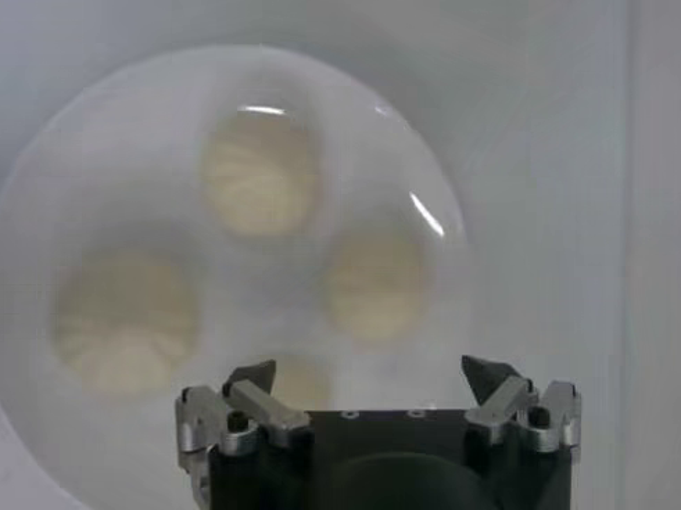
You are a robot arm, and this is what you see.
**Compute the depth of the baozi at column 260, row 169 in camera coordinates.**
0.308 meters

**From this vantage point, how far off is the spot at column 337, row 197?**
0.329 meters

**How far away from the viewer does the spot at column 161, row 90 sit?**
0.278 meters

**the spot at column 18, row 476 further than 0.1 meters from cam
(Y/N)**
Y

**Is the spot at column 500, row 262 more in the foreground than the spot at column 211, row 205? (Y/N)**
N

**Camera-to-spot at column 167, row 419 range?**
0.286 meters

**camera to the spot at column 477, row 146 distance pls**
0.379 meters

